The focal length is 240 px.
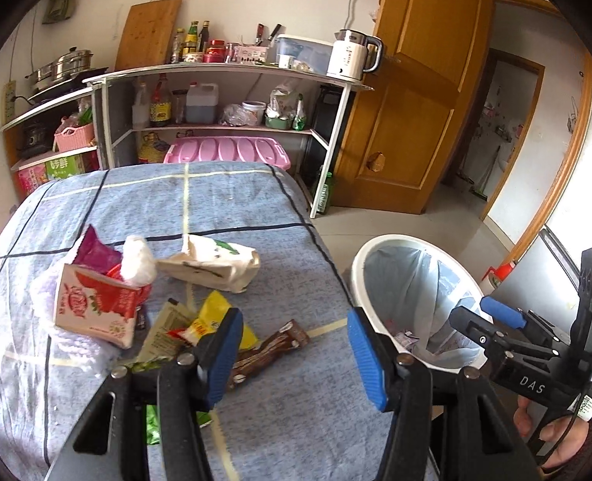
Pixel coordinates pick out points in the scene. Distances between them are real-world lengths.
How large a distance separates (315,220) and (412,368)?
1.195 meters

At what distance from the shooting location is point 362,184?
1322mm

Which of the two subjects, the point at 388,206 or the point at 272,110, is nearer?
the point at 272,110

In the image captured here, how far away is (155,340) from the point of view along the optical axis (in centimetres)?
14.9

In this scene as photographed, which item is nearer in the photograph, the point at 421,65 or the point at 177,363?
the point at 177,363

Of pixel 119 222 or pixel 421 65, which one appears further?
pixel 421 65

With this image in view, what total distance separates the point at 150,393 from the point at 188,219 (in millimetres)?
261

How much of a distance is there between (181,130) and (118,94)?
1.349 feet

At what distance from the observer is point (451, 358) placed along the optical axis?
0.265 meters

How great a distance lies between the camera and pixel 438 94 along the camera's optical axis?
3.171 feet

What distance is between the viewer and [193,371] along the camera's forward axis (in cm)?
6.8

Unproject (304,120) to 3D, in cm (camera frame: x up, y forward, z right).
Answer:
(64.7, 116.6, 4.8)

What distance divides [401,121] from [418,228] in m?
0.715

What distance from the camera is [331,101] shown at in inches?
44.69

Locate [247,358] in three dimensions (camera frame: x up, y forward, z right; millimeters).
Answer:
(-92, 167, -38)

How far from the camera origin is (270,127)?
1.131 metres

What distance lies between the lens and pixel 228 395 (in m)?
0.147
